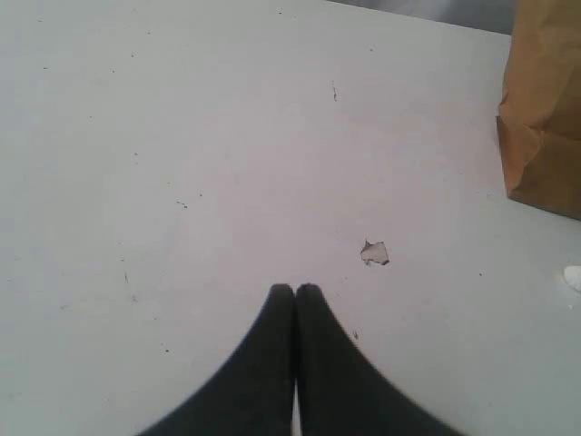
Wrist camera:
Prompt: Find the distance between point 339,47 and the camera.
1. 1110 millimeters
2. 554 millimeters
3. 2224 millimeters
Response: 2

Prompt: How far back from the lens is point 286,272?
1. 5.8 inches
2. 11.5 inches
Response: 2

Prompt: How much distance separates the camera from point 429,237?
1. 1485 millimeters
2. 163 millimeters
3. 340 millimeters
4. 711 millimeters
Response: 3

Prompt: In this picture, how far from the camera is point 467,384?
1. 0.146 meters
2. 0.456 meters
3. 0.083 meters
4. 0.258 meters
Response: 4

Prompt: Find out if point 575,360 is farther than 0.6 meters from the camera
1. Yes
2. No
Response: 2

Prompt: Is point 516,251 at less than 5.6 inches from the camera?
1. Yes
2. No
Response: 2

